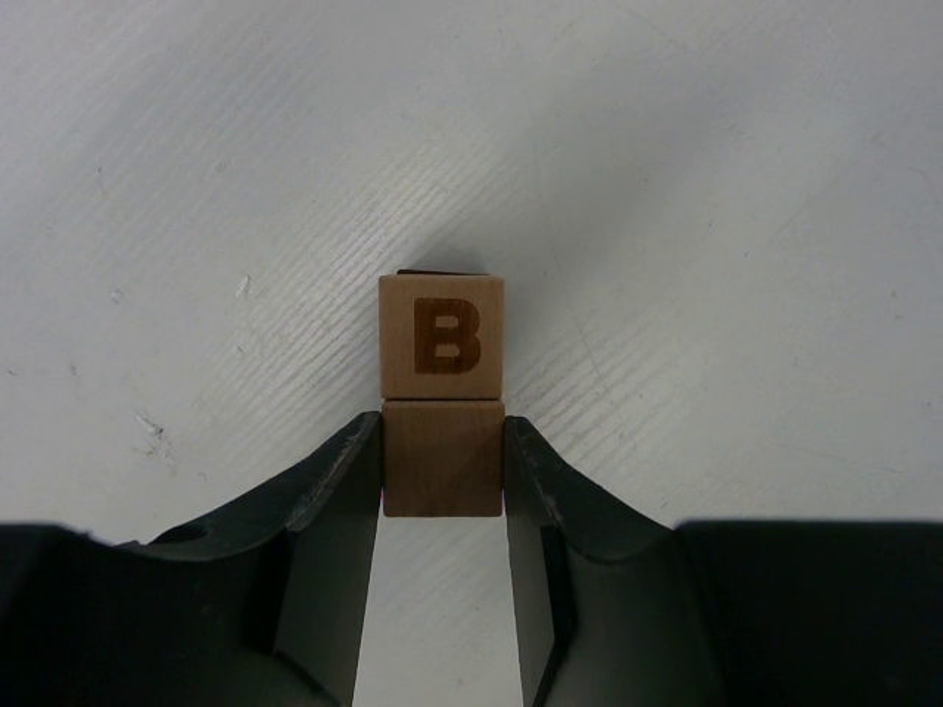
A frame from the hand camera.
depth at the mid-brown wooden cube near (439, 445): 5.4in
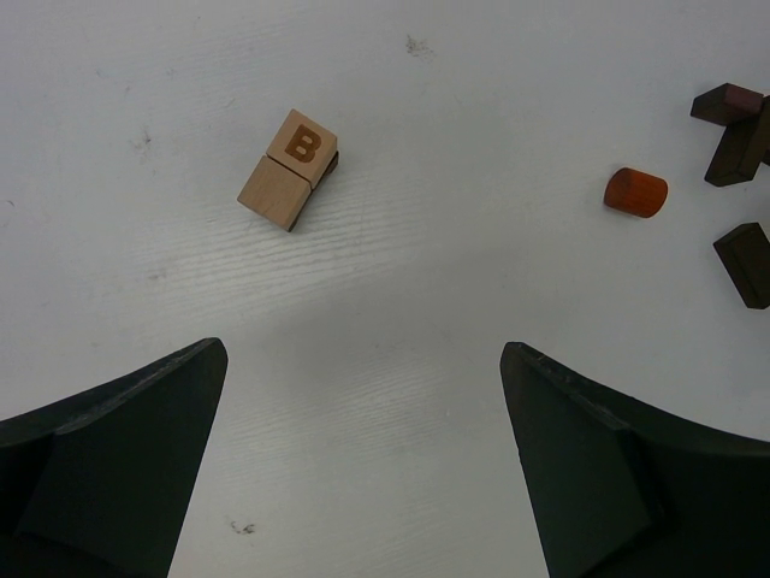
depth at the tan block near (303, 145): 10.3in
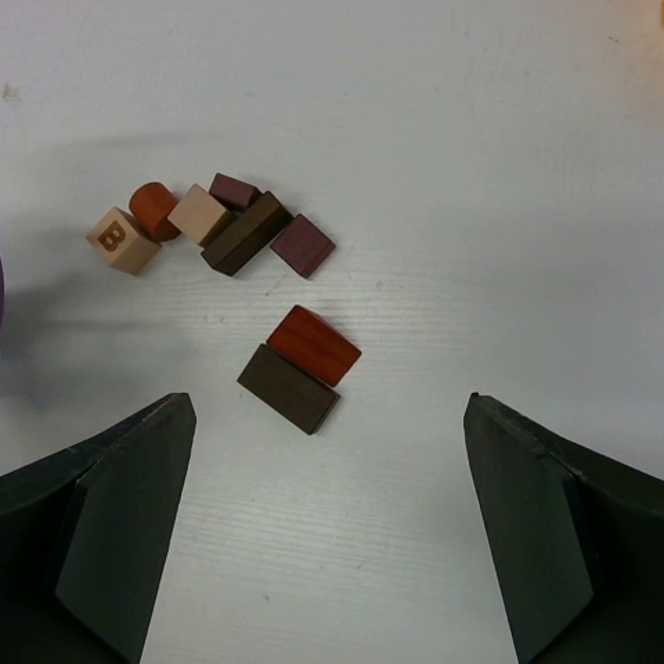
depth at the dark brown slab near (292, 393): 13.3in
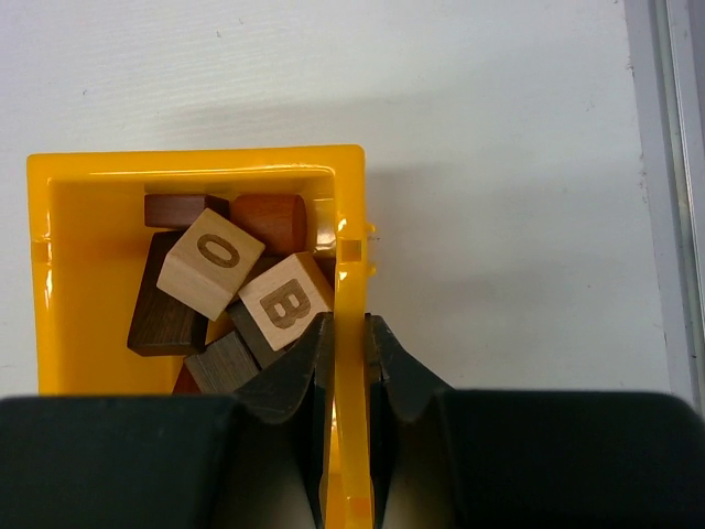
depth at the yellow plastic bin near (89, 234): 6.3in
